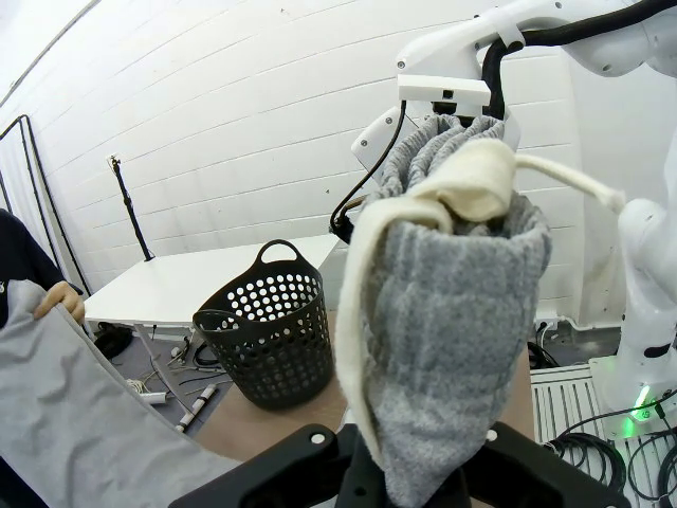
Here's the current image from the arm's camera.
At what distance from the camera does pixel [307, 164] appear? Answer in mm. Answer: 1814 millimeters
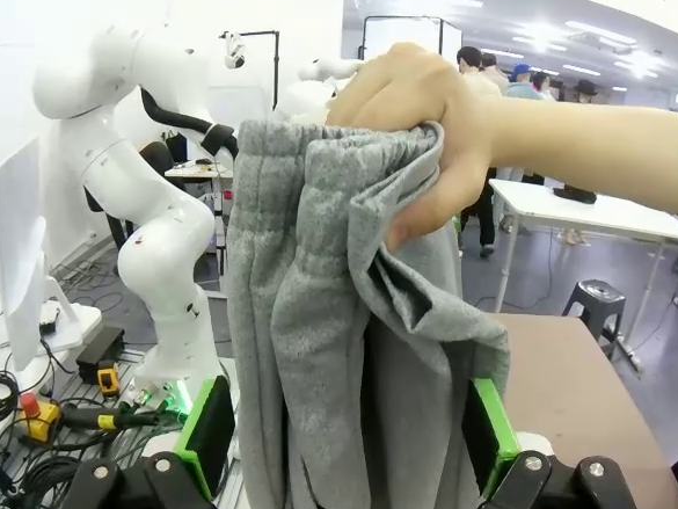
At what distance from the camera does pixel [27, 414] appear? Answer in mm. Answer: 596 millimeters
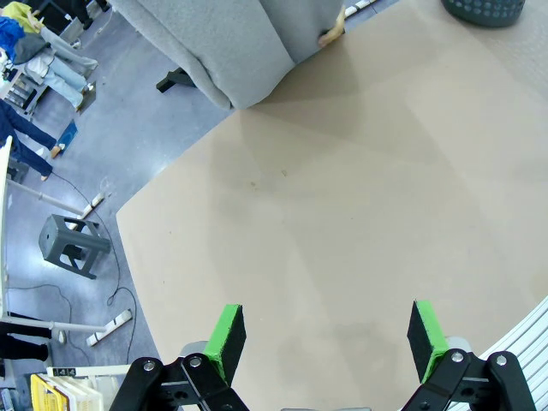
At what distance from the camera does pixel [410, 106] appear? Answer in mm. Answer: 450 millimeters
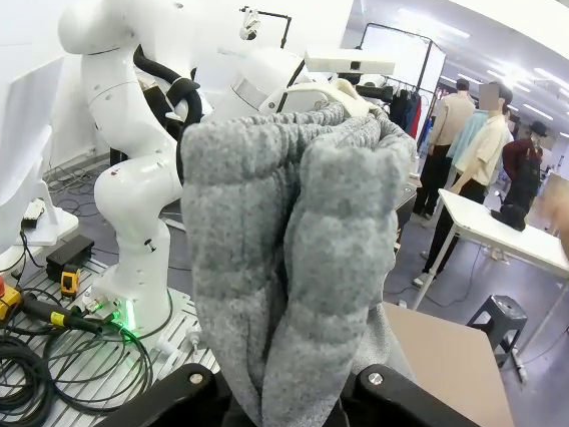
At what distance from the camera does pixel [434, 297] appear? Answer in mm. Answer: 2645 millimeters
